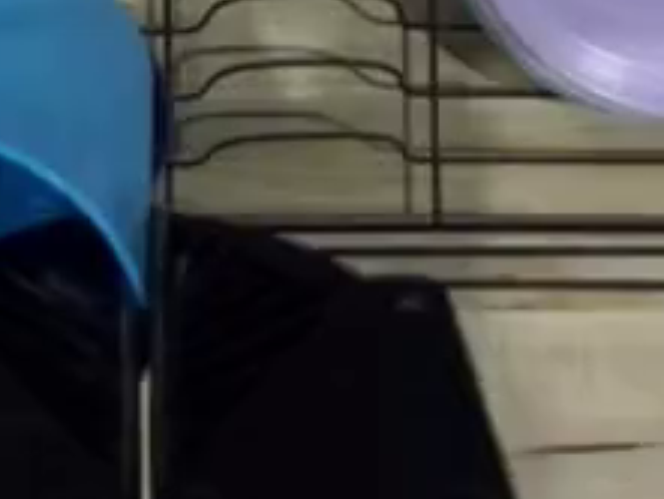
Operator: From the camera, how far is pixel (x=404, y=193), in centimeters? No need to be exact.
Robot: 48 cm
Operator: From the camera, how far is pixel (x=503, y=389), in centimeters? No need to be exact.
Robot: 49 cm
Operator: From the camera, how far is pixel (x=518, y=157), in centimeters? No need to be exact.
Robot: 48 cm
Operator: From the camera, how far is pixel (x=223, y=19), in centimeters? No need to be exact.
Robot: 46 cm
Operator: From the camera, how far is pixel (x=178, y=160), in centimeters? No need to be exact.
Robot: 46 cm
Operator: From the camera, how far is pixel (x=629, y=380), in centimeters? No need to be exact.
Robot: 50 cm
